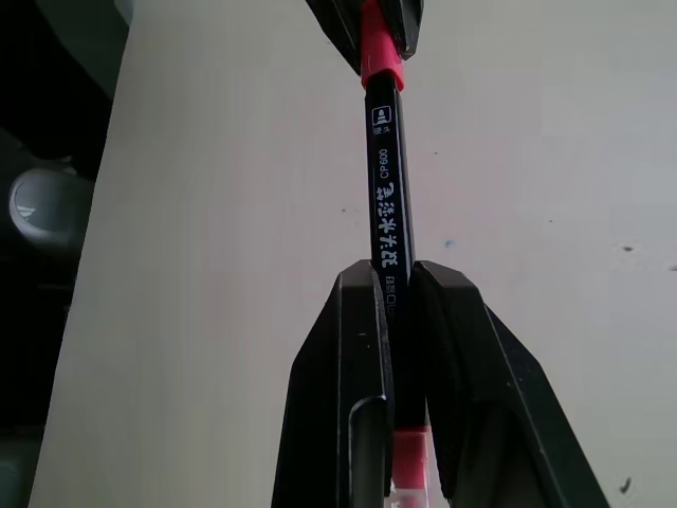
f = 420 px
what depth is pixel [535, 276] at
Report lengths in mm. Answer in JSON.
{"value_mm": 190}
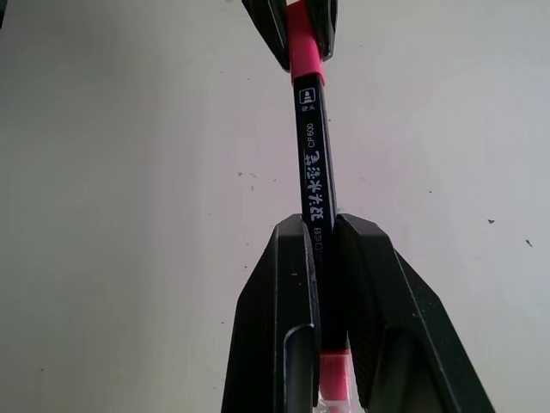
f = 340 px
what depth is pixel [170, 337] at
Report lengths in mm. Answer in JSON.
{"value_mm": 149}
